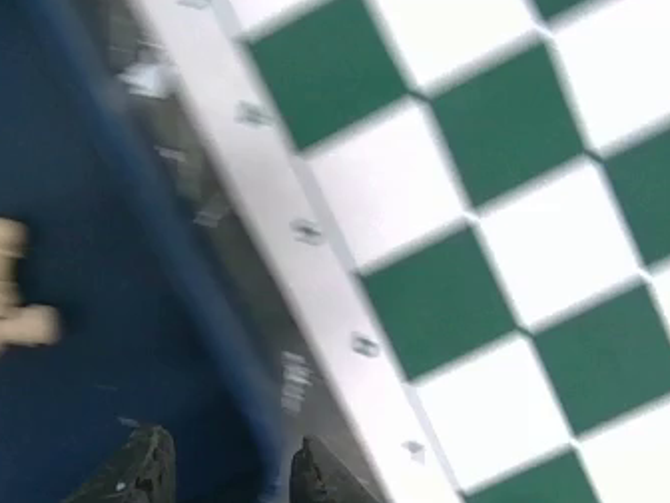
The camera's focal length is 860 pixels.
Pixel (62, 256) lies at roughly 0.25 meters from the camera.
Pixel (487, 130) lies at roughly 0.25 meters from the camera.
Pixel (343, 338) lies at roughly 0.25 meters from the camera.
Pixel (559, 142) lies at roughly 0.25 meters from the camera.
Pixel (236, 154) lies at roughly 0.25 meters from the camera.
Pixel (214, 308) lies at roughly 0.20 meters from the camera.
